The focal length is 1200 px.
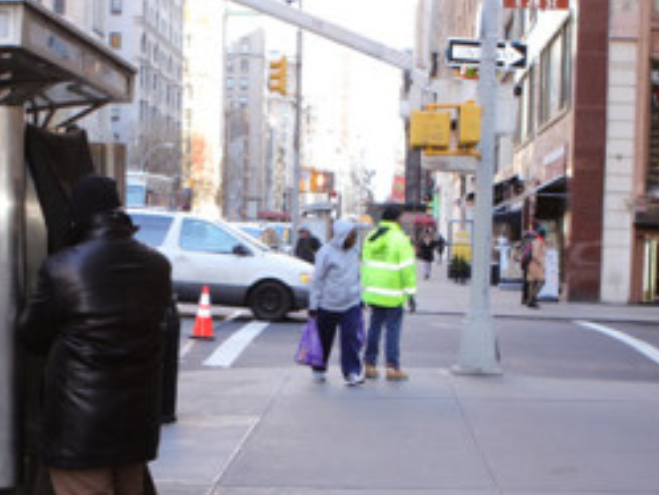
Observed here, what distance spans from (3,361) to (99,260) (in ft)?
1.89

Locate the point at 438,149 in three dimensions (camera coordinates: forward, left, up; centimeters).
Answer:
(1220, -109, 99)

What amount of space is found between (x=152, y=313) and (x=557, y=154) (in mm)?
27420

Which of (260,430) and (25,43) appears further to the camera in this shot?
(260,430)

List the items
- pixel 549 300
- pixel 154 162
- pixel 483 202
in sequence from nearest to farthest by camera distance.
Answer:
pixel 483 202
pixel 549 300
pixel 154 162

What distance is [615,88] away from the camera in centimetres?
2742

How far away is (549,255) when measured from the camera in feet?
88.5

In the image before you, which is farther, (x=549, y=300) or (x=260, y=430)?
(x=549, y=300)

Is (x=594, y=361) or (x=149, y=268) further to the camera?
(x=594, y=361)

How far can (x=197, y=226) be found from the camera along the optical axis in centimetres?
1904

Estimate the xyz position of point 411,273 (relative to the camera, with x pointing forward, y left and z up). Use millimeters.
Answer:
(11101, -751, -244)

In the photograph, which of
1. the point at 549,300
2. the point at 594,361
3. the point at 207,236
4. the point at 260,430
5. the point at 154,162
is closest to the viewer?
the point at 260,430

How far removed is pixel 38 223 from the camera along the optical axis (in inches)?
185

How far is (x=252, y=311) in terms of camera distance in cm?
1874

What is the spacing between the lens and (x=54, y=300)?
4.11 m

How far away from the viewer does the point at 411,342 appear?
16515 millimetres

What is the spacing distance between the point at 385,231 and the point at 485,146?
1.97 m

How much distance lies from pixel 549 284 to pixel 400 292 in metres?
17.1

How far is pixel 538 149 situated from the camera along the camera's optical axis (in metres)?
35.4

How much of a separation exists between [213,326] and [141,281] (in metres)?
12.9

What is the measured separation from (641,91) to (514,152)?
1603 cm

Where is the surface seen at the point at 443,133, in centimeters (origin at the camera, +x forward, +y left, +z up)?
(1210, -114, 114)

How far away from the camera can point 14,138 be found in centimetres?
428
